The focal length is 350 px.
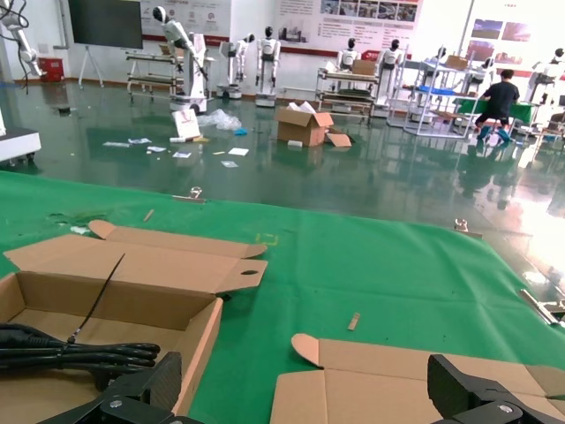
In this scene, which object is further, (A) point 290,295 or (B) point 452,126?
(B) point 452,126

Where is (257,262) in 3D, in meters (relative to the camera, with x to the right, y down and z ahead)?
(-0.040, 0.072, 0.516)

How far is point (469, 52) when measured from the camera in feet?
15.58

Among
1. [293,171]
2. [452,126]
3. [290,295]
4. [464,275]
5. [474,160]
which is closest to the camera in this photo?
[290,295]

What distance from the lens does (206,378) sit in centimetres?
34.7

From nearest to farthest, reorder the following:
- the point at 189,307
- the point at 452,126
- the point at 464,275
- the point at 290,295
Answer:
1. the point at 189,307
2. the point at 290,295
3. the point at 464,275
4. the point at 452,126

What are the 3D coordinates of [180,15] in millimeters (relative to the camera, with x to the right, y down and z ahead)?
(-1599, -3063, 5277)

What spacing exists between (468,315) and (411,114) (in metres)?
5.06

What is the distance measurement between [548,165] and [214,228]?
15.931ft

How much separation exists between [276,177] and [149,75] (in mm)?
3516

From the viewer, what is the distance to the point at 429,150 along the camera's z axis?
423.0 cm

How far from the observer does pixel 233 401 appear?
0.33 meters

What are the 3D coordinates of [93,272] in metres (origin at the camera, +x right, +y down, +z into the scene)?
(-0.226, 0.069, 0.405)

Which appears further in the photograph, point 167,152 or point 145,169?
point 167,152

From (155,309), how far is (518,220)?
310.5cm

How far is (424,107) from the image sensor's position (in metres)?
4.68

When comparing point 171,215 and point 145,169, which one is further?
point 145,169

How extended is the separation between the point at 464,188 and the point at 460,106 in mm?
1927

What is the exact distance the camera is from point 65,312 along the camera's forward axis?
405 mm

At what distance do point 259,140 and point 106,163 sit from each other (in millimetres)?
1680

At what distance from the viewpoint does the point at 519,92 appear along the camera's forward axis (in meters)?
4.33

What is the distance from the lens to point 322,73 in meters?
5.10

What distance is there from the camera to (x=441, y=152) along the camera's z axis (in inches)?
161.47
